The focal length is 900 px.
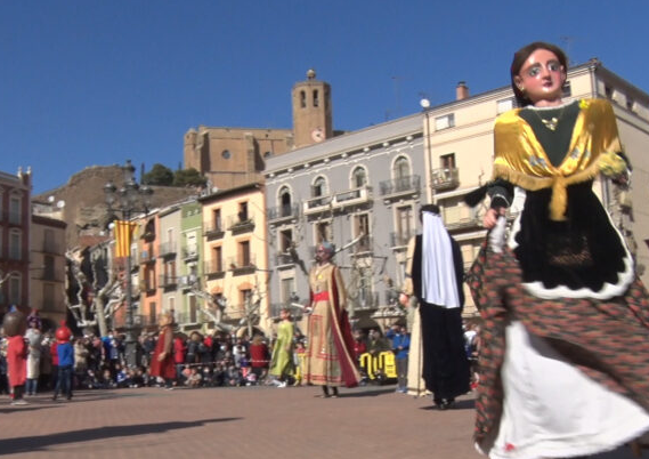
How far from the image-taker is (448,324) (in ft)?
35.0

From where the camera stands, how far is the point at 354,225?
52258 millimetres

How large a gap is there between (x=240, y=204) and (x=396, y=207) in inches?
519

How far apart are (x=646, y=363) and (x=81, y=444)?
551 centimetres

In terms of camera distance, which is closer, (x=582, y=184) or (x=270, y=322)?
(x=582, y=184)

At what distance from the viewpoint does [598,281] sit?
4515 millimetres

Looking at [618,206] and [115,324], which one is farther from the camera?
[115,324]

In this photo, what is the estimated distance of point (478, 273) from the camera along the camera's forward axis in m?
4.98

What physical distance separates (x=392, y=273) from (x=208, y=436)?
136ft

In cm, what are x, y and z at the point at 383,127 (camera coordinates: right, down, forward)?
(342, -589, 5177)

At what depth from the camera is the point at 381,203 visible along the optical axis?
5083cm

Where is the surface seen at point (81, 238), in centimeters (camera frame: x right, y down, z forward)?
(-2156, 76, 7943)

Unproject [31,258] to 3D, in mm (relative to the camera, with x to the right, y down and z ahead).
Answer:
(-21335, 2118, 65108)

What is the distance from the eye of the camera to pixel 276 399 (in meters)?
14.0

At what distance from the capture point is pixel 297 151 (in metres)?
56.0

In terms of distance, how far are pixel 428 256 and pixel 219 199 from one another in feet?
165

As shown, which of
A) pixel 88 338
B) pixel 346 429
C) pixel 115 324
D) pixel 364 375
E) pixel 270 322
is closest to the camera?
pixel 346 429

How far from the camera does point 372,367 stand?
64.3ft

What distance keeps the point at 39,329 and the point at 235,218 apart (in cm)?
4108

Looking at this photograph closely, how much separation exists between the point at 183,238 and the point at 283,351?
44521 mm

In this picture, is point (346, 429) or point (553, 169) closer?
point (553, 169)

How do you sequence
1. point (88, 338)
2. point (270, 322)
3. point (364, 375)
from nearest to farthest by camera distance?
point (364, 375), point (88, 338), point (270, 322)

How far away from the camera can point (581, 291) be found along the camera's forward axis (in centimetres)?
448
